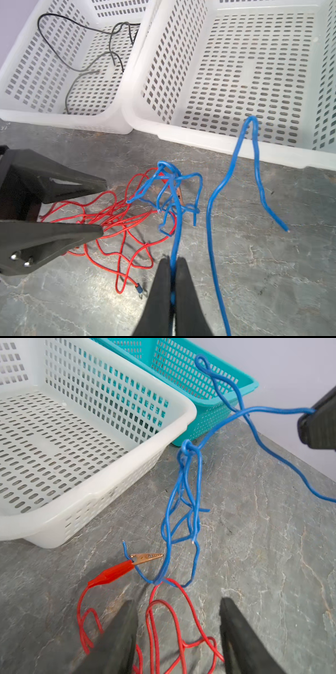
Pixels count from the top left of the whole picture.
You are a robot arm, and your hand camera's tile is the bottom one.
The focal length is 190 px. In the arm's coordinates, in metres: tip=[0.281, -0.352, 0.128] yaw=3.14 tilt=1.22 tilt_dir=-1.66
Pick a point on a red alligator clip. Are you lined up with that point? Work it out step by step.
Red alligator clip: at (127, 568)
Going straight down, the gripper lands at: (144, 647)
Gap right in the image ≈ -0.026 m
Gap up in the image ≈ 0.062 m
Image right, in the arm's axes = (cos(yaw), sin(yaw)) = (cos(3.14), sin(3.14)) = (-1.000, 0.002)
Image up, in the arm's axes = (-sin(yaw), cos(yaw)) = (-0.002, -1.000)
Move = gap right × image right + gap up × image up = -0.026 × (-1.000, 0.002) + 0.062 × (-0.002, -1.000) = (0.026, -0.062) m
Target = tip + move = (0.281, -0.352) + (0.026, -0.062) = (0.307, -0.414) m
Length of the move = √(0.026² + (-0.062)²) = 0.067 m
Lined up (within 0.02 m)? 0.067 ≥ 0.02, so no
